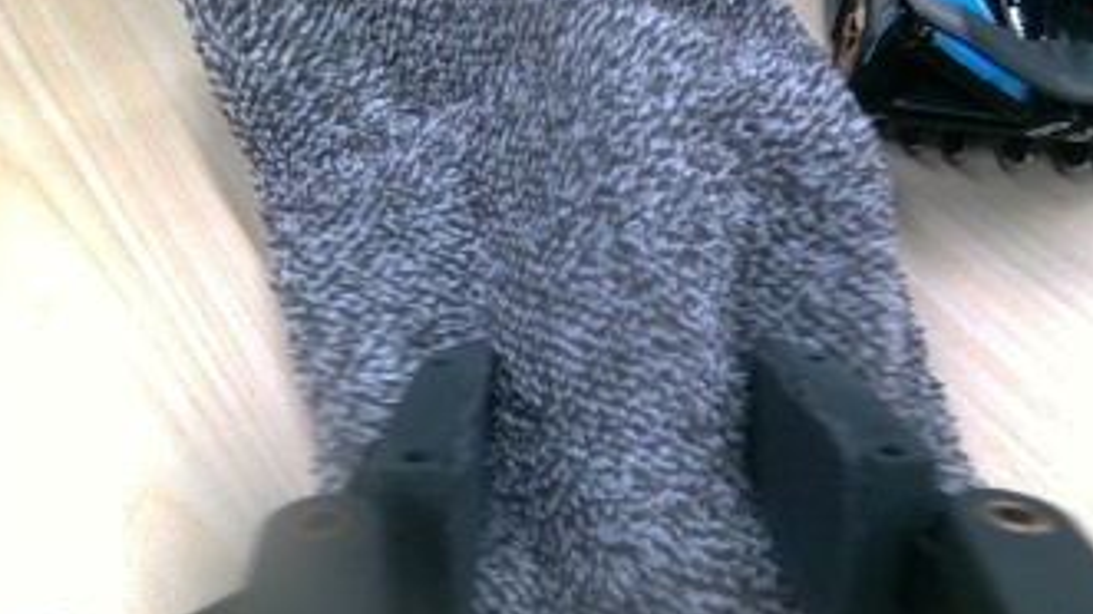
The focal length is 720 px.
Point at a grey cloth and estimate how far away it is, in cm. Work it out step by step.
Pixel: (559, 143)
Opposite edges: (302, 381), (889, 214)
Size in pixels = √((889 − 302)² + (381 − 214)²) = 610 px
True size ≈ 8.8 cm
Distance = focal length × true size / size in pixels = 720 × 8.8 / 610 = 10.4 cm
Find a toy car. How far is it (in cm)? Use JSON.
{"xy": [1061, 57], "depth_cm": 10.9}
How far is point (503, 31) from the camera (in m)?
0.125
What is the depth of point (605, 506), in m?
0.089
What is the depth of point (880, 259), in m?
0.101
